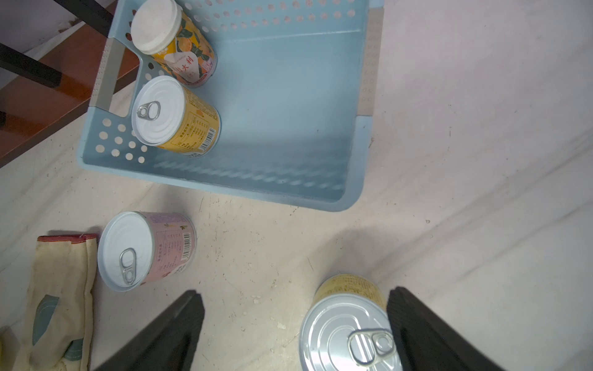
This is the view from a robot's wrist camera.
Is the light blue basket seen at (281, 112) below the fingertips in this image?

no

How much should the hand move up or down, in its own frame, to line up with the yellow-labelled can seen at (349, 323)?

2.6 inches down

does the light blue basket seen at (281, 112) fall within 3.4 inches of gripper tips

no

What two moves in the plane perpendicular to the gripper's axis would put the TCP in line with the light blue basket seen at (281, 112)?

0.6 inches left, then 1.7 inches up

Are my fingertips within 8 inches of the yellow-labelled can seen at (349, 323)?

yes

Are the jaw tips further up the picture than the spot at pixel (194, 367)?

yes

